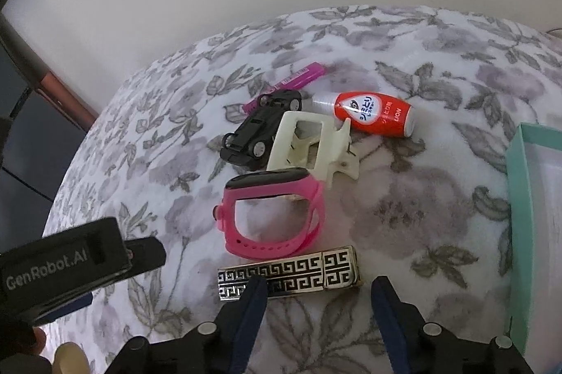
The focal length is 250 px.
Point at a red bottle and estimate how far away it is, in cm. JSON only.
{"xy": [374, 112], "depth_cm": 14.7}
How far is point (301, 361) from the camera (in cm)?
11.9
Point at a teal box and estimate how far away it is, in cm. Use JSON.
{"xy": [517, 192], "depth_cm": 10.2}
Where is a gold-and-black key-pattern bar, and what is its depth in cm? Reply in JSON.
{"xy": [288, 272], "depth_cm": 12.2}
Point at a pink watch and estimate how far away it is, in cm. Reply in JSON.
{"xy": [271, 212], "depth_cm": 16.1}
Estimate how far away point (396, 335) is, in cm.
7.6
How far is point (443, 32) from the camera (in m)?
0.188
